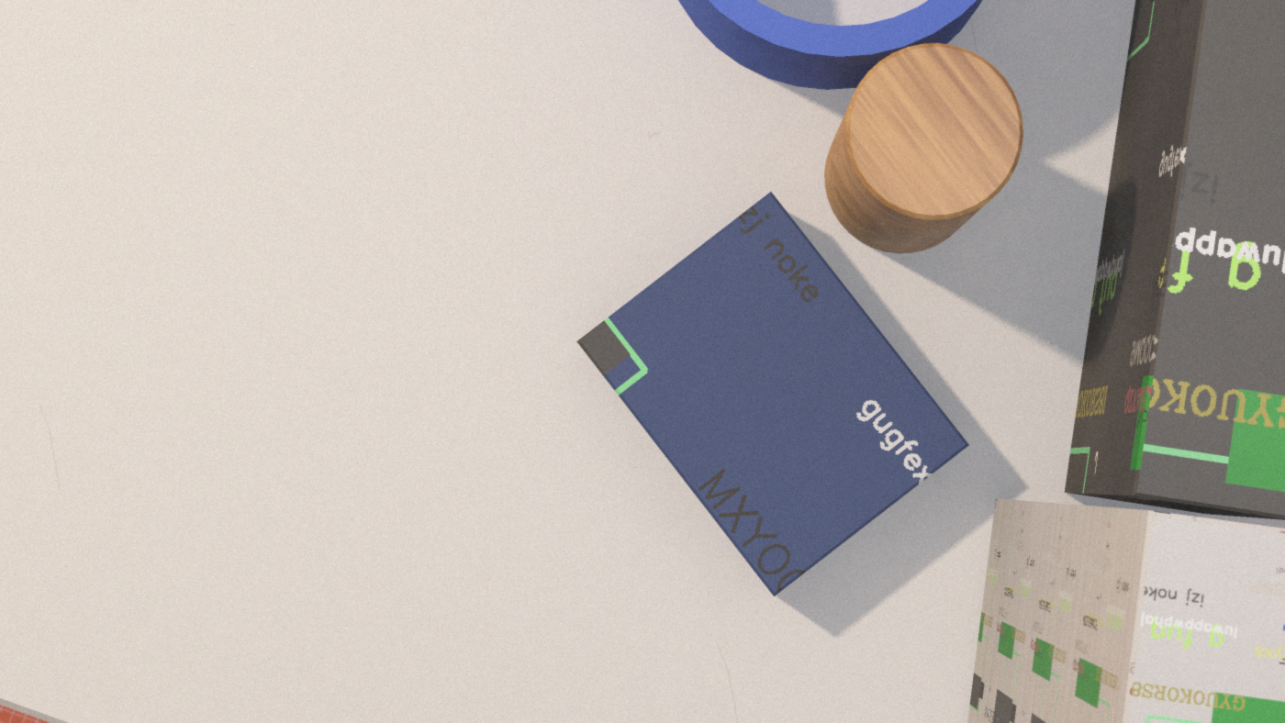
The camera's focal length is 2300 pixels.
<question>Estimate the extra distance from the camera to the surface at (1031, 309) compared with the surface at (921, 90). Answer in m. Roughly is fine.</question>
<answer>0.08 metres.</answer>
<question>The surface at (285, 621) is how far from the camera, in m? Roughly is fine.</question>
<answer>0.60 metres.</answer>
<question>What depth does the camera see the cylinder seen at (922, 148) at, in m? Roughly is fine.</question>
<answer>0.52 metres.</answer>
